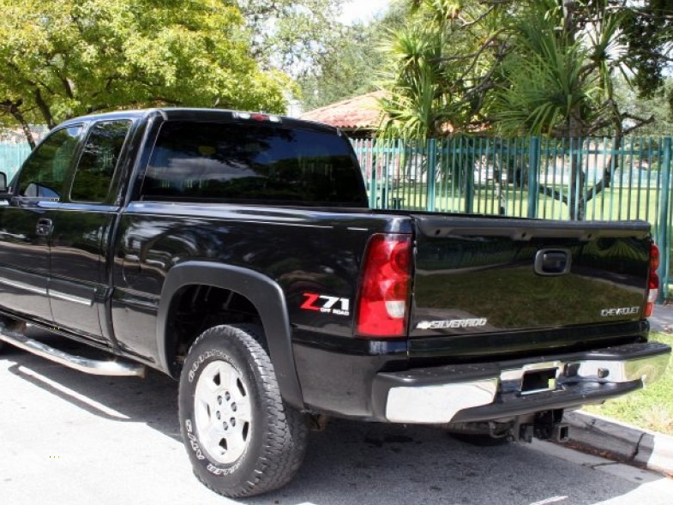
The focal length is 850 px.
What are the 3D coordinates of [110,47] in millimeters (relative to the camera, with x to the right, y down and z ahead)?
(-3637, -3292, 13504)

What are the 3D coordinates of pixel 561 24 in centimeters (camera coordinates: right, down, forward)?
(322, -326, 1214)

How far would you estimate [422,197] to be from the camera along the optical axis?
1312 cm

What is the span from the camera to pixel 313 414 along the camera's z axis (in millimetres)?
4105

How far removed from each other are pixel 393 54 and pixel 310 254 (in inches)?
372

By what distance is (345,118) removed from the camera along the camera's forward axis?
2700 cm

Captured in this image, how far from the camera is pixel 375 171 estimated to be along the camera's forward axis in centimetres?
1367

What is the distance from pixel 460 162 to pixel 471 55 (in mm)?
1725

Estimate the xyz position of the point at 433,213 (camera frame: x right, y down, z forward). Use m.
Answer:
(0.59, -0.24, 5.17)

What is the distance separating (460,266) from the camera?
3.66 m

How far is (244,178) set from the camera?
5.37 metres

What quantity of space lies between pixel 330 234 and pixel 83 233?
2.14 metres

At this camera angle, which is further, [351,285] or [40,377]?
[40,377]

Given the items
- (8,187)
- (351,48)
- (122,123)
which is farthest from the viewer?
(351,48)

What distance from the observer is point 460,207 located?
1262cm

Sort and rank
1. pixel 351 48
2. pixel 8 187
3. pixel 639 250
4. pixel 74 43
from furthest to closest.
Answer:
pixel 351 48
pixel 74 43
pixel 8 187
pixel 639 250

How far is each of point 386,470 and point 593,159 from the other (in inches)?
280

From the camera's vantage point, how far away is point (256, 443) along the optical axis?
12.9ft

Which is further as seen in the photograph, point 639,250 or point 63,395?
point 63,395

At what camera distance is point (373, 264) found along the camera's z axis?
3.51 meters

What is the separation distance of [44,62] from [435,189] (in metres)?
6.48

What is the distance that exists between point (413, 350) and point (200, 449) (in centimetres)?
136

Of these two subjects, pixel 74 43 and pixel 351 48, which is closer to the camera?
pixel 74 43
